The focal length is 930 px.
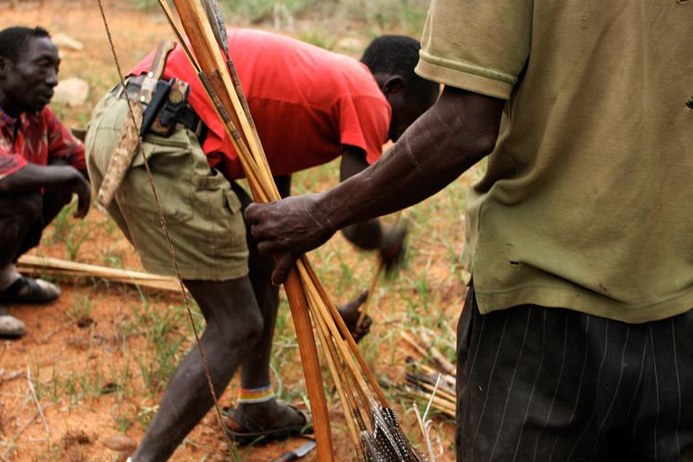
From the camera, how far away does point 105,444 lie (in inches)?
127

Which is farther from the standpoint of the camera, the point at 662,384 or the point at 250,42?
the point at 250,42

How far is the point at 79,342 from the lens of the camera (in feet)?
12.9

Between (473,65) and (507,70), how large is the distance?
0.22 ft

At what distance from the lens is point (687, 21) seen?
1649 millimetres

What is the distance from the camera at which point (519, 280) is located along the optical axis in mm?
1850

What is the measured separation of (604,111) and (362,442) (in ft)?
2.98

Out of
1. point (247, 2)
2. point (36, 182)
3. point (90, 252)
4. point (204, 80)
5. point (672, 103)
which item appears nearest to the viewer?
point (672, 103)

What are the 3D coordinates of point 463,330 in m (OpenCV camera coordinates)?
(0.26, 0.22, 2.05)

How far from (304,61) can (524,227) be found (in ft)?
3.66

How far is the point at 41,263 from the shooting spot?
4.46m

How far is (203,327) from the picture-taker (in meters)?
3.92

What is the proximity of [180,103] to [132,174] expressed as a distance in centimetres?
24

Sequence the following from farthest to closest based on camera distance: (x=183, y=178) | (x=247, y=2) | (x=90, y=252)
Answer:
1. (x=247, y=2)
2. (x=90, y=252)
3. (x=183, y=178)

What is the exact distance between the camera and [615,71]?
1667mm

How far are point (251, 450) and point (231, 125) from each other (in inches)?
62.7

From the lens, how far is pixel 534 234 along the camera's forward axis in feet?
5.97

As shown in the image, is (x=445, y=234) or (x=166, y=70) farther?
(x=445, y=234)

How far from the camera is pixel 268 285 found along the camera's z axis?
10.5 ft

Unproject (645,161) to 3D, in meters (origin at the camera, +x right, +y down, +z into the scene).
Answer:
(0.54, -0.13, 1.70)

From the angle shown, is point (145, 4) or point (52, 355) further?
point (145, 4)

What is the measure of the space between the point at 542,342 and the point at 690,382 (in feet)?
0.97

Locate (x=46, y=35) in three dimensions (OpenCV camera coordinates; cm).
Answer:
(-131, -85, 405)
